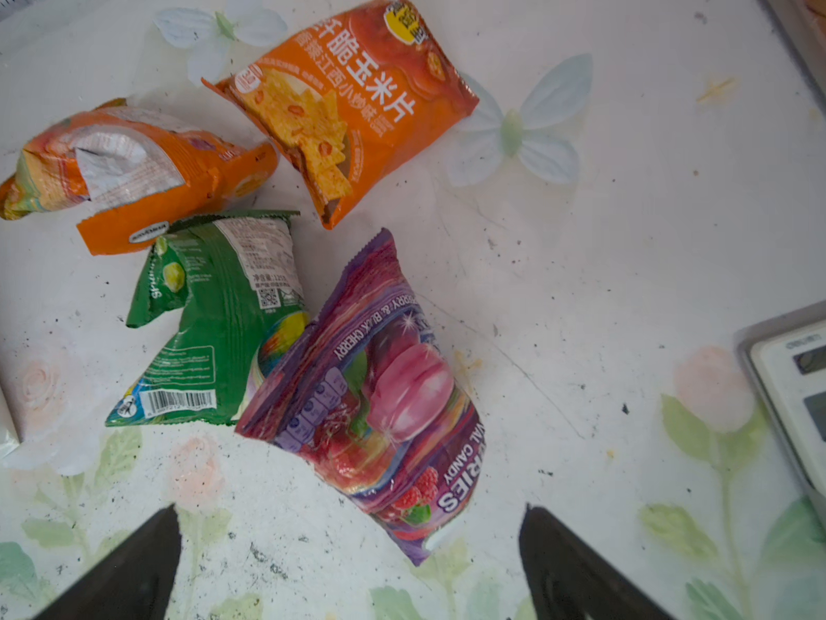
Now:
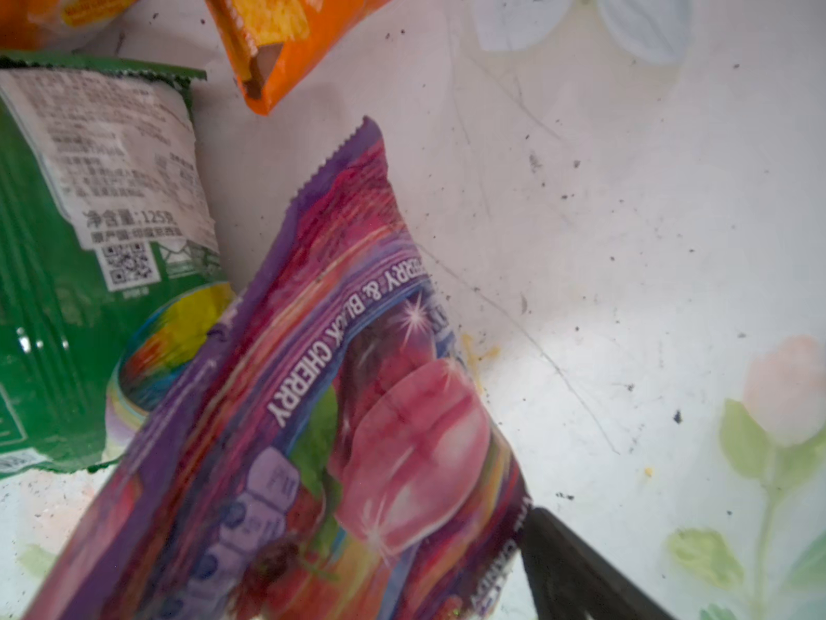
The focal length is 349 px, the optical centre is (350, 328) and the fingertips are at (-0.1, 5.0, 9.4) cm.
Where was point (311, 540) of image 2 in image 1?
[353, 421]
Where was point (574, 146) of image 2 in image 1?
[516, 232]
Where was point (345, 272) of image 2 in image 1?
[372, 300]
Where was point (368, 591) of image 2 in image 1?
[382, 456]
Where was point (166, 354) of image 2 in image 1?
[279, 345]
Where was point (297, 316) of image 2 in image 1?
[347, 318]
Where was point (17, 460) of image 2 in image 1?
[204, 399]
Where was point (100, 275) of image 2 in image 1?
[257, 301]
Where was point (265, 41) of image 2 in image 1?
[331, 197]
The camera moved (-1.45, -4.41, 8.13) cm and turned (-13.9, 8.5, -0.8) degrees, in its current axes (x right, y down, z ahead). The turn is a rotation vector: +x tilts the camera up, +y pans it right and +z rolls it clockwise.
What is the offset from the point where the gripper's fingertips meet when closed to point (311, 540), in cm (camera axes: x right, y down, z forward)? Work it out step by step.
Same point in image 1: (353, 421)
Lens distortion: small
Without the rotation = (353, 421) rotated by (13.9, -8.5, 0.8) degrees = (301, 334)
Shift in y = 334 - 540 = -206 px
Pixels from centre = 334 - 328 = 6 px
Depth = (focal length * move down - pixels from centre * move ahead) / shift = (349 * (-4.41) - 6 * 8.13) / (-206) = (-1539.09 - 48.78) / (-206) = -1587.87 / (-206) = 7.7 cm
Right of the camera ~ -0.9 cm
Down from the camera ~ 4.4 cm
Offset = (right, down, depth) - fingertips = (-0.9, 4.4, 7.7) - (-0.1, 5.0, 9.4) = (-0.8, -0.6, -1.7) cm
Would closing now pinch that exact spot? maybe
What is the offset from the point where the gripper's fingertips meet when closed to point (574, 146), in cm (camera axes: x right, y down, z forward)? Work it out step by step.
Same point in image 1: (516, 232)
Lens distortion: small
Without the rotation = (516, 232) rotated by (13.9, -8.5, 0.8) degrees = (471, 144)
Shift in x = 471 - 574 = -103 px
Pixels from centre = 471 - 350 = 121 px
Depth = (focal length * move right - pixels from centre * move ahead) / shift = (349 * (-1.45) - 121 * 8.13) / (-103) = (-506.05 - 983.73) / (-103) = -1489.78 / (-103) = 14.5 cm
Right of the camera ~ 9.4 cm
Down from the camera ~ -7.1 cm
Offset = (right, down, depth) - fingertips = (9.4, -7.1, 14.5) - (-0.1, 5.0, 9.4) = (9.5, -12.1, 5.1) cm
Would closing now pinch that exact spot? no
